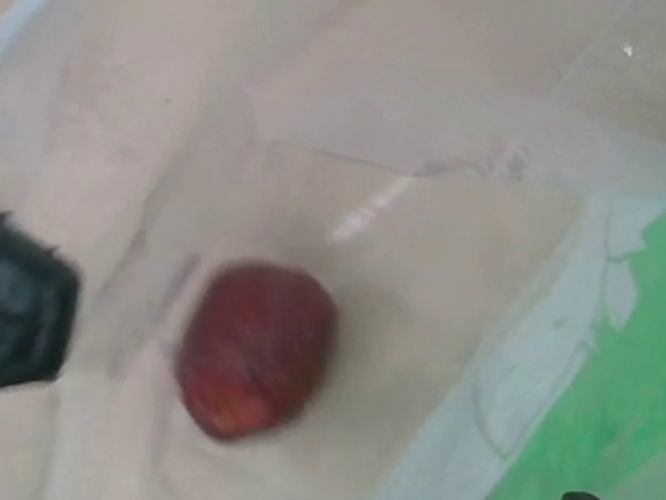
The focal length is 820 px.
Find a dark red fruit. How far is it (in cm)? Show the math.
Location: (257, 344)
Edges: (229, 437), (280, 268)
Apparent size = √((280 − 229)² + (437 − 268)²) = 177 px
Actual size ≈ 8.4 cm
Depth = focal length × actual size / apparent size = 820 × 8.4 / 177 = 38.9 cm
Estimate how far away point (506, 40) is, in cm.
42.4
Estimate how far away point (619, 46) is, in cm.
40.5
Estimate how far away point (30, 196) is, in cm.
49.0
